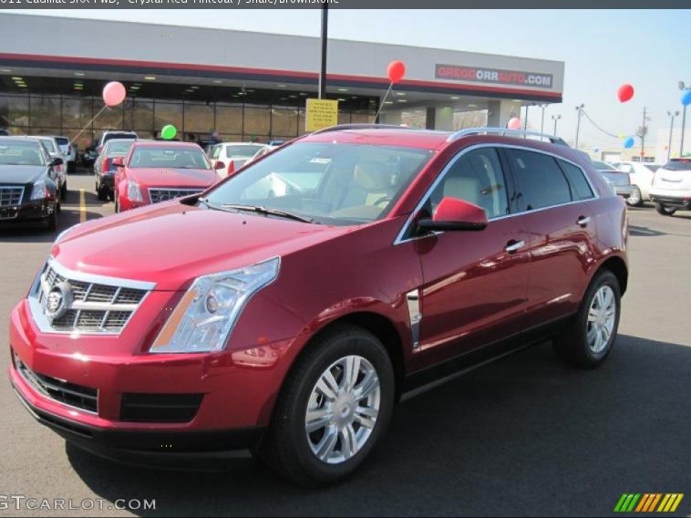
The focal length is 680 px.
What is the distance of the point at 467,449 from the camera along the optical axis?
394cm

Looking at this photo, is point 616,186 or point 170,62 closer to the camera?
point 616,186

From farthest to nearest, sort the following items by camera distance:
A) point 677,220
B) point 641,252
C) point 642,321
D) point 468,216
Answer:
1. point 677,220
2. point 641,252
3. point 642,321
4. point 468,216

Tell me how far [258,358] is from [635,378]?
143 inches

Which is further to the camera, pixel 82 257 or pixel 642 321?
pixel 642 321

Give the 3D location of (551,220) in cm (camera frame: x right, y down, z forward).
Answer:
(149, -28, 493)

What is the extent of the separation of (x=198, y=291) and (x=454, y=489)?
1646 mm

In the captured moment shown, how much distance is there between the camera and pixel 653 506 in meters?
3.40

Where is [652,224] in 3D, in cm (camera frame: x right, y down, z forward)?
(829, -92, 1842)

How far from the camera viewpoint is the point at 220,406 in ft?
9.68

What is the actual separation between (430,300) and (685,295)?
6321mm

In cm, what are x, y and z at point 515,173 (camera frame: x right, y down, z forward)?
(119, -60, 477)

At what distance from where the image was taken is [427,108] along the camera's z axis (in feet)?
137

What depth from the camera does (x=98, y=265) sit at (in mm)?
3206

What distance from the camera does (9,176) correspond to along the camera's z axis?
440 inches

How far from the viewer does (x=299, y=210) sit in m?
4.08

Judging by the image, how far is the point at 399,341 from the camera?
12.1 feet

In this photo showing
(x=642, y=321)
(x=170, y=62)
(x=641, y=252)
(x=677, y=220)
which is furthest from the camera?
(x=170, y=62)

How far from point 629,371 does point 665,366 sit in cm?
41

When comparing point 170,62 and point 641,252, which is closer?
point 641,252

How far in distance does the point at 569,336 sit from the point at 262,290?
3.19 m

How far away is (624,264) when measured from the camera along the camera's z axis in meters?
5.85

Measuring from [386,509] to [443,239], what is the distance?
5.02 feet
